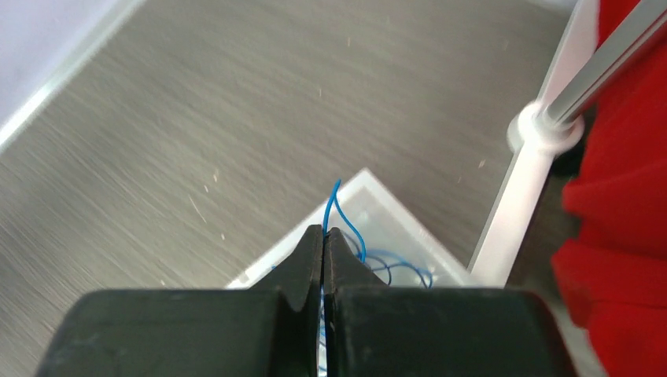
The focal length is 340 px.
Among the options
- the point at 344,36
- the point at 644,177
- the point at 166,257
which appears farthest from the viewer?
the point at 344,36

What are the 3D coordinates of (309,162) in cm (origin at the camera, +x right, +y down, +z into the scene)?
(-2.1, -3.2, 35.6)

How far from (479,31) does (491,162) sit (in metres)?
0.158

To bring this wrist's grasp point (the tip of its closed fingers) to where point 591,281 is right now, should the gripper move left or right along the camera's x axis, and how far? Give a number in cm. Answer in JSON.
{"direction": "right", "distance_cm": 15.7}

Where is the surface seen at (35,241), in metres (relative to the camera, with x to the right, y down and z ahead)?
(-0.314, 0.052, 0.359)

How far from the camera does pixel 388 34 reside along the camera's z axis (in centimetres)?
39.2

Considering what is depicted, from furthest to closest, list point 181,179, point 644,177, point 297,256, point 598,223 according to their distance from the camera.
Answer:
point 181,179, point 598,223, point 644,177, point 297,256

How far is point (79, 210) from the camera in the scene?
0.364 metres

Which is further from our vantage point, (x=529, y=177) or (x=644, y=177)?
(x=529, y=177)

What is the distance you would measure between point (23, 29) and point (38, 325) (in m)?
0.371

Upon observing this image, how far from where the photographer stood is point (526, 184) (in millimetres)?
310

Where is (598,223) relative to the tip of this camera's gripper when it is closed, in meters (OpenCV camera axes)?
(0.181, 0.002, 0.073)

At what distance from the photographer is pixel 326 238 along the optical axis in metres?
0.125

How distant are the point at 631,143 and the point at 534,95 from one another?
17.1 centimetres

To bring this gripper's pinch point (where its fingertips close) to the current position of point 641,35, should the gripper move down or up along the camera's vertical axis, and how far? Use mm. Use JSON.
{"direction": "up", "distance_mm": 111}

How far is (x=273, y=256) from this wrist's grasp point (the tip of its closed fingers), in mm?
115

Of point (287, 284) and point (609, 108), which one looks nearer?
point (287, 284)

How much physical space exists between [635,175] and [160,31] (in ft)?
1.615

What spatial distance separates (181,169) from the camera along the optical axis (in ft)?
1.205

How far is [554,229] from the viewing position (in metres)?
0.313

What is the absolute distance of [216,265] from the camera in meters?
0.334

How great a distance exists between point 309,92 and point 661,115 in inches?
11.45

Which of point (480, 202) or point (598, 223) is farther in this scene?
point (480, 202)

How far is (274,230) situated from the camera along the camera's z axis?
33.8cm

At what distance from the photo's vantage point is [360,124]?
0.363 metres

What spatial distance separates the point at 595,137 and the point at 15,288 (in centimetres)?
54.6

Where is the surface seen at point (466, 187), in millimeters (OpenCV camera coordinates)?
(134, -5, 333)
